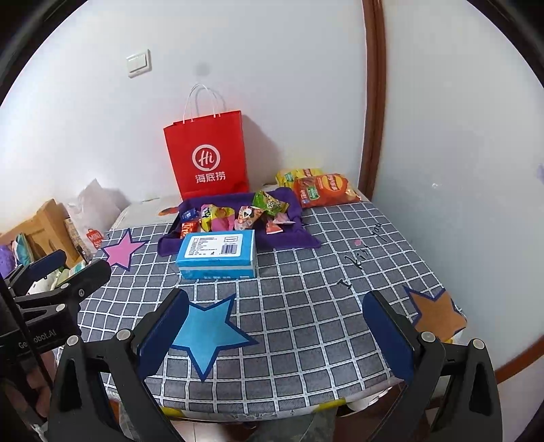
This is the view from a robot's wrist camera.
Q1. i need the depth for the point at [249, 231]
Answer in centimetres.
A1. Around 43.4 cm.

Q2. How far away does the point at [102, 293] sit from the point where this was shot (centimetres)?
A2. Around 35.5 cm.

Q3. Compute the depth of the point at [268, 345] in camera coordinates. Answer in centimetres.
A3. Around 29.3 cm.

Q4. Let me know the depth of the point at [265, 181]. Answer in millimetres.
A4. Around 766 mm.

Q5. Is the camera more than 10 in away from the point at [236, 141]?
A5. Yes.

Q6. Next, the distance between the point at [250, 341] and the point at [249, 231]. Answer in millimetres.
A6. Around 222 mm.

